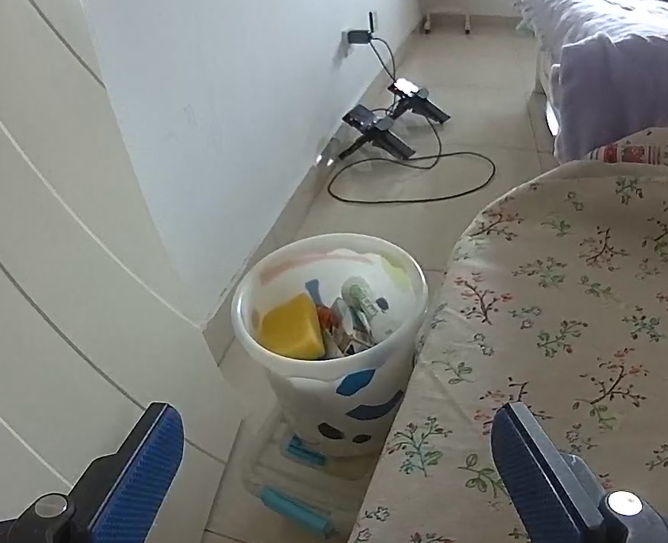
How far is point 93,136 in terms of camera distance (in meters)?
0.382

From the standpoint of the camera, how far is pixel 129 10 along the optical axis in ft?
1.798

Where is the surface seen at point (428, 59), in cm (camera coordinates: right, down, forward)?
(49.0, -111.3, 224.8)

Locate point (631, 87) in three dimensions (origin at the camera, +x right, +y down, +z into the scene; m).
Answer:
(0.312, -0.196, 0.392)

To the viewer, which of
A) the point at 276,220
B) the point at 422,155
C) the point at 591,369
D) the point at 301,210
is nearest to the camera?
the point at 591,369

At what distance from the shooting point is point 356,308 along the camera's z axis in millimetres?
494

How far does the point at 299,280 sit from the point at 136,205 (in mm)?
206

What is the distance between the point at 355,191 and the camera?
125.5 cm

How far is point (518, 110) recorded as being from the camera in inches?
62.48

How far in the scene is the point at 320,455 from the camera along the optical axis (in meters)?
0.528

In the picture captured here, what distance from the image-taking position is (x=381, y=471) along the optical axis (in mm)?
300

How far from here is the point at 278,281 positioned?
53.4 centimetres

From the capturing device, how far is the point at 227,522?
591mm

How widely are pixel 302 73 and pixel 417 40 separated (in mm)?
1903

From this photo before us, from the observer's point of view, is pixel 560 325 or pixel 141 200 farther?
pixel 141 200

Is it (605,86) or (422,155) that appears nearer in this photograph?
(605,86)

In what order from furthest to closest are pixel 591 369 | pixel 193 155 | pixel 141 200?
1. pixel 193 155
2. pixel 141 200
3. pixel 591 369

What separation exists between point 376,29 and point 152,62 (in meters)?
1.430

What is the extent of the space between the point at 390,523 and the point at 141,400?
316 millimetres

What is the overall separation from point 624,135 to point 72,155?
0.547 metres

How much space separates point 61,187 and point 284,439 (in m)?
0.391

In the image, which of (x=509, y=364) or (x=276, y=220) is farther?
(x=276, y=220)

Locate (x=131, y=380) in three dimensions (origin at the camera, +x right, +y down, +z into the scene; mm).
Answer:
(-213, 114, 449)
